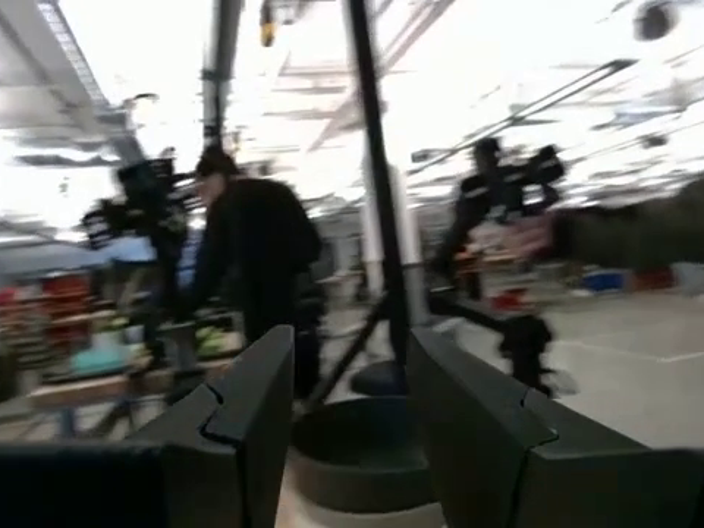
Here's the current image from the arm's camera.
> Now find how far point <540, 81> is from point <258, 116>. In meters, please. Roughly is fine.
2.8 metres
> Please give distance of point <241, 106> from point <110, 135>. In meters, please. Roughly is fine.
1.4 metres
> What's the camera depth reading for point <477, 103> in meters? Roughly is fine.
5.0 metres
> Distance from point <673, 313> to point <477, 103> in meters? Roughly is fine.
2.9 metres
